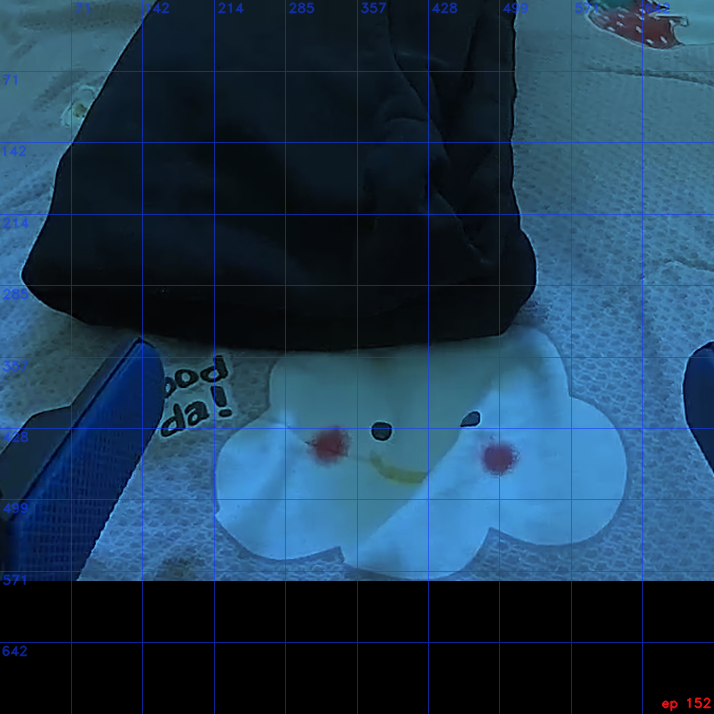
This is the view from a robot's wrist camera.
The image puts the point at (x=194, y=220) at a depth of 244 millimetres.
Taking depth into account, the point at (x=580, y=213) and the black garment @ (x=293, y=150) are 123 millimetres apart.
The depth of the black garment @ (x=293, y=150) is 247 millimetres.
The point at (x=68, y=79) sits 393 millimetres from the camera.
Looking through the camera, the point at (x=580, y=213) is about 261 millimetres away.
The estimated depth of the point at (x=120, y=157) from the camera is 254 millimetres.
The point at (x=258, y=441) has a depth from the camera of 228 millimetres.
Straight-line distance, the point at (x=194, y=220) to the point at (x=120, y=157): 46 millimetres.
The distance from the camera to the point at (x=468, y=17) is 282 millimetres.
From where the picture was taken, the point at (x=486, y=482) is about 204 millimetres away.
